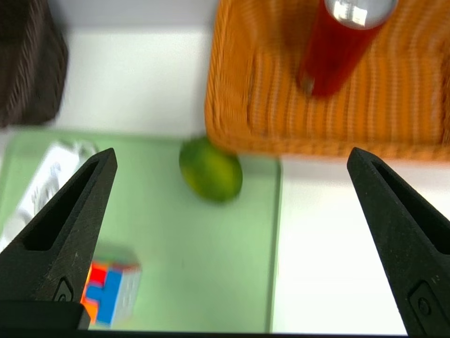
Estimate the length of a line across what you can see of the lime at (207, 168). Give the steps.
Physical size ≈ 7.9 cm
Endpoints: (180, 151), (240, 190)
Size in pixels = √((240 − 180)² + (190 − 151)²) = 72 px
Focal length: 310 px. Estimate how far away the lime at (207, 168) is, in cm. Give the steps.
Depth = focal length × physical size / size in pixels = 310 × 7.9 / 72 = 34.0 cm
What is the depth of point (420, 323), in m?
0.075
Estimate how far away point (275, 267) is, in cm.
34.6
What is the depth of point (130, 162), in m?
0.405
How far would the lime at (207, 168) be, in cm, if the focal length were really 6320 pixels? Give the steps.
Depth = focal length × physical size / size in pixels = 6320 × 7.9 / 72 = 693.4 cm
